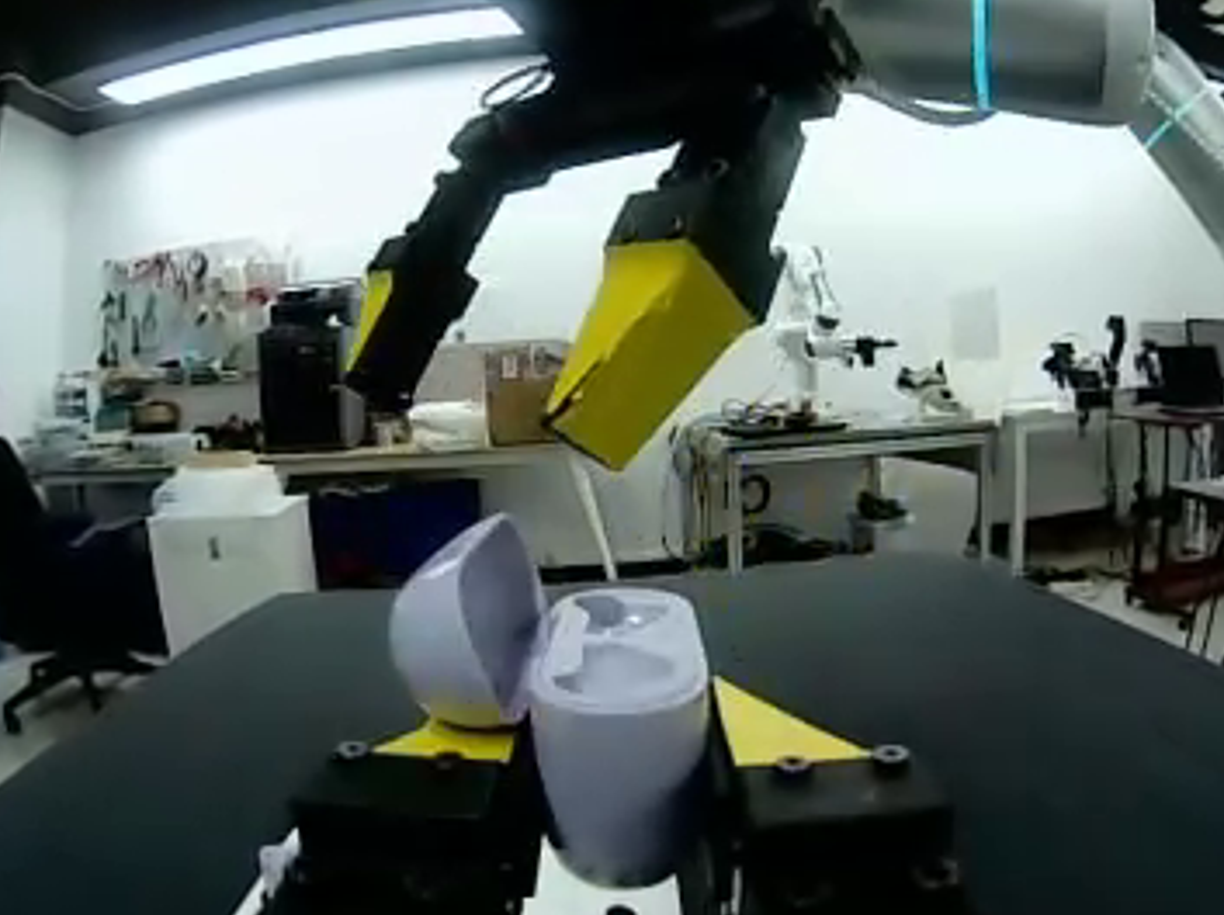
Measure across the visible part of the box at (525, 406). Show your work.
Actual size ≈ 32.8 cm
Edges: (525, 344), (525, 441)
Size in the image = 441 − 344 = 97 px
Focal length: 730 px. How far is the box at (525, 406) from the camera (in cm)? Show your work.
Depth = focal length × actual size ÷ size in the image = 730 × 32.8 ÷ 97 = 246.8 cm
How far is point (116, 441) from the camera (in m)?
2.555
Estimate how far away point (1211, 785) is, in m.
0.219
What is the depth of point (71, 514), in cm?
274.7
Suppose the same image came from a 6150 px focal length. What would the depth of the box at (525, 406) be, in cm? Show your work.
Depth = focal length × actual size ÷ size in the image = 6150 × 32.8 ÷ 97 = 2079.6 cm
